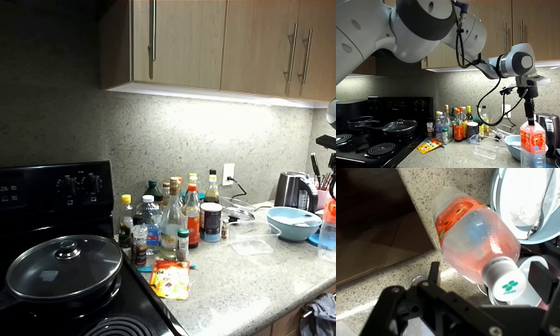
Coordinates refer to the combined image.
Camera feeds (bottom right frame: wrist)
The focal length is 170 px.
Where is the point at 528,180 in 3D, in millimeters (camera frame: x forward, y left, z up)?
(368, -176, 157)

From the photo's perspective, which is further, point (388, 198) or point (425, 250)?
point (388, 198)

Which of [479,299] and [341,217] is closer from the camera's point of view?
[479,299]

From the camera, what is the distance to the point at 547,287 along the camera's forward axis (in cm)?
12.9

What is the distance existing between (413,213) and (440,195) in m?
0.75

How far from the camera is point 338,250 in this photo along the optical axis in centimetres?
96.4

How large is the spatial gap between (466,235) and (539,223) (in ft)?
0.85

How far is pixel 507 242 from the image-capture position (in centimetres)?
16.5

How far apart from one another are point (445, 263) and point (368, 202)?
0.95m

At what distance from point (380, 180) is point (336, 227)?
1.471ft

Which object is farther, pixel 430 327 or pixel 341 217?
pixel 341 217

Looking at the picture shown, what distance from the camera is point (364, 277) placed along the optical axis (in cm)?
46.9

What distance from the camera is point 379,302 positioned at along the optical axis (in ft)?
0.32

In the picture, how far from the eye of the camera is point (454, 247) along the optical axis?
17.5cm

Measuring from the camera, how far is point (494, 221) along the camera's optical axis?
169 millimetres

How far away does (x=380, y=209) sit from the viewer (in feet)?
3.93

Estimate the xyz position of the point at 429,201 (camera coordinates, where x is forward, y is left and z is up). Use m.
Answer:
(0.395, 0.043, 0.115)
